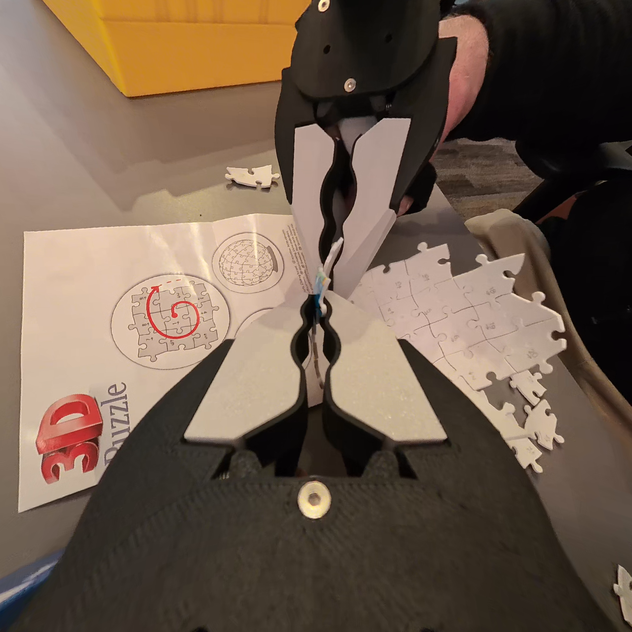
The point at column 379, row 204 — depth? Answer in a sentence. Its depth is about 13.4 centimetres.
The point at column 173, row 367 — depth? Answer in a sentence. Its depth is about 15.0 centimetres.
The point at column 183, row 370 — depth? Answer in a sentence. Its depth is about 15.1 centimetres.
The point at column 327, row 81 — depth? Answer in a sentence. Its depth is about 13.4 centimetres.
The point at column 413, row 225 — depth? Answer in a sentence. Its depth is about 26.9 centimetres.
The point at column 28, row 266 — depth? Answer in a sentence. Its depth is about 15.0 centimetres.
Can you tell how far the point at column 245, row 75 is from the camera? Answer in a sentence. The point at column 245, row 75 sits about 27.5 centimetres away.
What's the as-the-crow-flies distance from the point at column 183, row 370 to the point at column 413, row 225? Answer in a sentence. They're about 24.4 centimetres apart.
